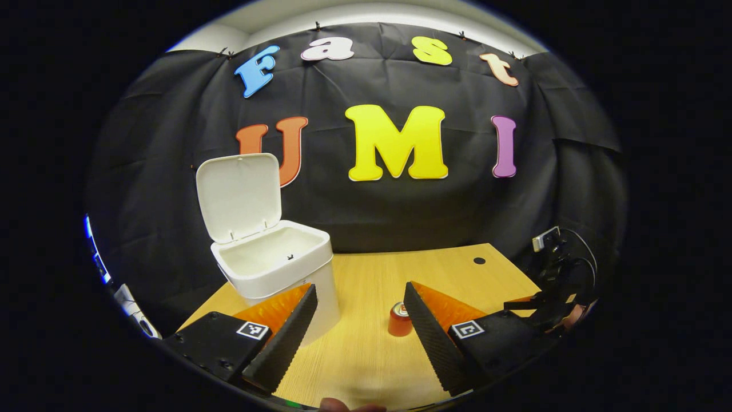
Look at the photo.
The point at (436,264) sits 59.6 cm from the camera.
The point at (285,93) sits 52.2 cm from the camera.
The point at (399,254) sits 68.8 cm from the camera.
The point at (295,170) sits 59.7 cm from the camera.
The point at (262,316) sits 8.1 cm from the camera.
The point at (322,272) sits 29.8 cm from the camera.
